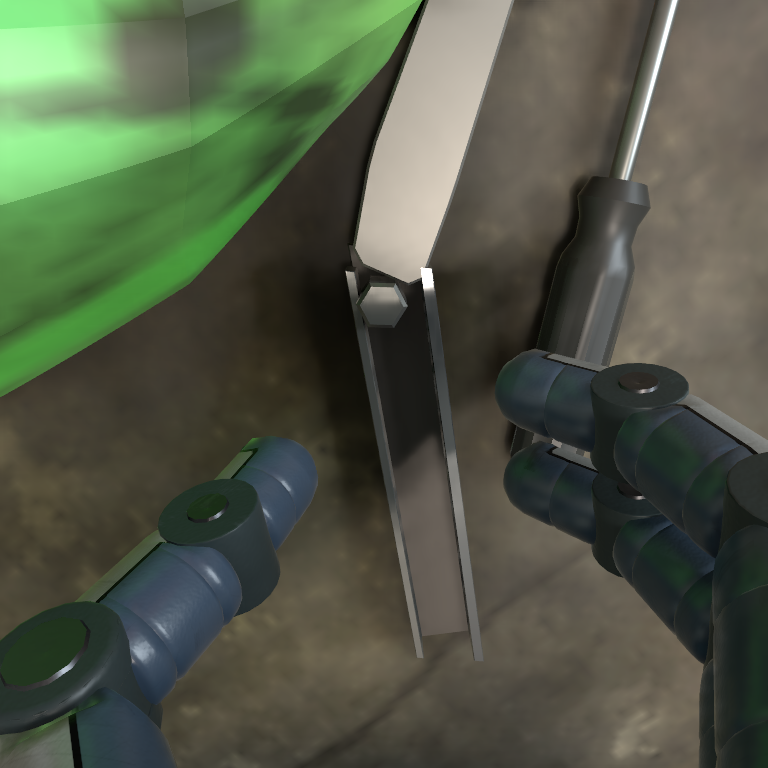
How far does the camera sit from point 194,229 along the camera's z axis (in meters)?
0.116

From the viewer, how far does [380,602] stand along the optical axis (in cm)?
20.6

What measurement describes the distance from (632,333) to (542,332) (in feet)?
0.096

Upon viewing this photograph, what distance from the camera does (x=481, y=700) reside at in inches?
8.55

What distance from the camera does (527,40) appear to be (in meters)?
0.160

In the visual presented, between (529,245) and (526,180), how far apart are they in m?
0.017

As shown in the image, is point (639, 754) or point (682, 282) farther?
point (639, 754)

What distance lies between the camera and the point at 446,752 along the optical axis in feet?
0.733

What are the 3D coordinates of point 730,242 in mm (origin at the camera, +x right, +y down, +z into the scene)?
(94, -38, 174)

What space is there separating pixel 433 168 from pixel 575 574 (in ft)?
0.433

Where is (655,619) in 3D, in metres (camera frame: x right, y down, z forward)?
(0.088, 0.076, 0.208)

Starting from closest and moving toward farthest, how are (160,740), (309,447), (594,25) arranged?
(160,740) → (594,25) → (309,447)

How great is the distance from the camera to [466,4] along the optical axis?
0.468ft

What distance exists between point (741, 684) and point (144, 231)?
102 millimetres

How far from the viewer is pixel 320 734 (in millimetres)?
221

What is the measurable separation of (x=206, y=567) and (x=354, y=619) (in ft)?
0.426

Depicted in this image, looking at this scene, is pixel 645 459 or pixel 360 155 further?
pixel 360 155

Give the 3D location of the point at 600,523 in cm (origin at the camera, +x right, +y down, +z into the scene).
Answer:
(3.5, 2.2, 10.3)

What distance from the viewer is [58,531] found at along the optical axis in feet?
0.654

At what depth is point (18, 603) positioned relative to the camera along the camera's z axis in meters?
0.207

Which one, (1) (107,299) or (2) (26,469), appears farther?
(2) (26,469)

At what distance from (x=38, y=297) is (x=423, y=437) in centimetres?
10.9

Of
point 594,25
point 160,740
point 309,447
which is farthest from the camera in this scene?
point 309,447
